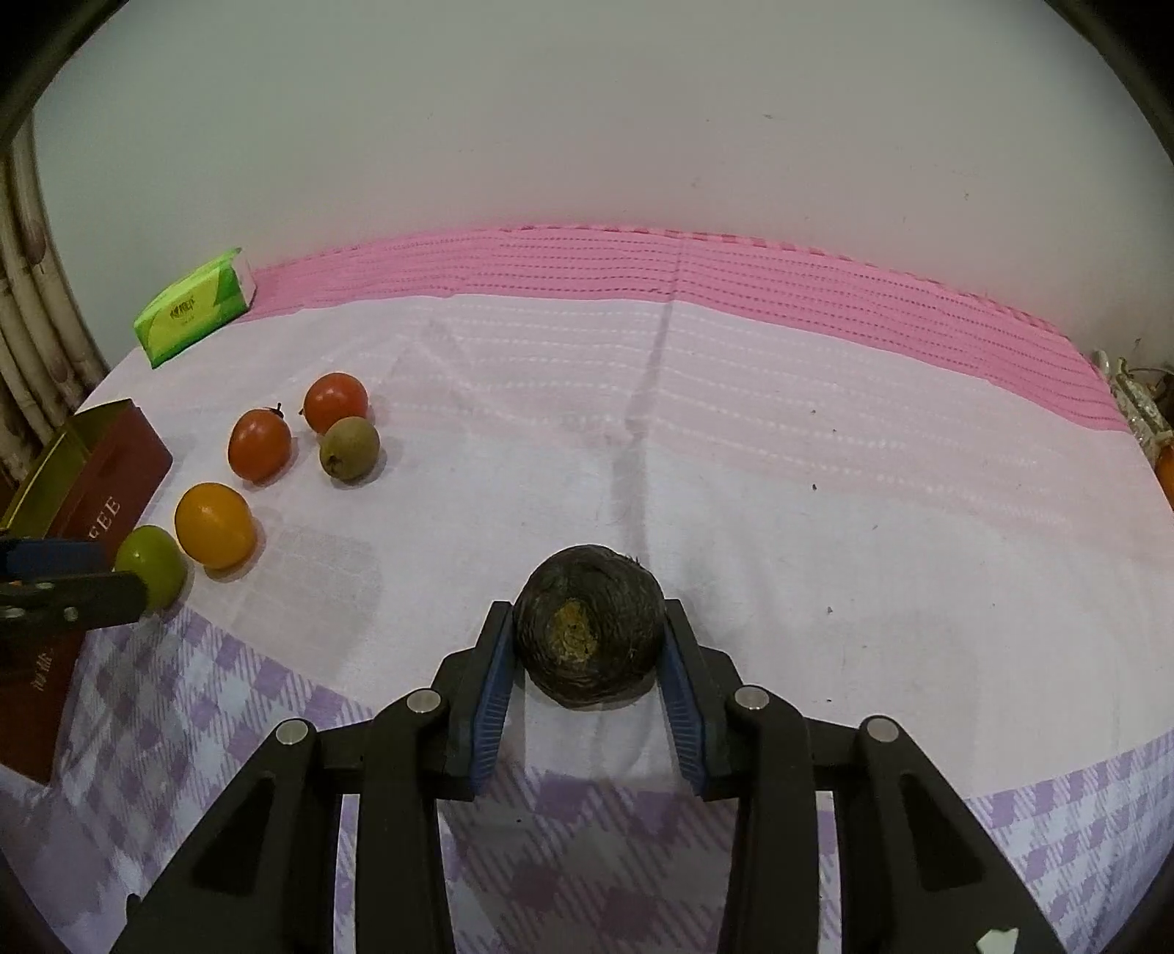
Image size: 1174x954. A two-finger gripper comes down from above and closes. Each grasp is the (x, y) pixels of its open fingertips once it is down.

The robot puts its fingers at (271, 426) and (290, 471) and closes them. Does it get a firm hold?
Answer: Yes

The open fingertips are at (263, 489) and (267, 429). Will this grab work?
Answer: Yes

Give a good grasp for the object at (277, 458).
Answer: [[231, 495], [302, 418]]

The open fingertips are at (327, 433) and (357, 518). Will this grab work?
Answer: Yes

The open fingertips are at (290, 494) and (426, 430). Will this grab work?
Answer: Yes

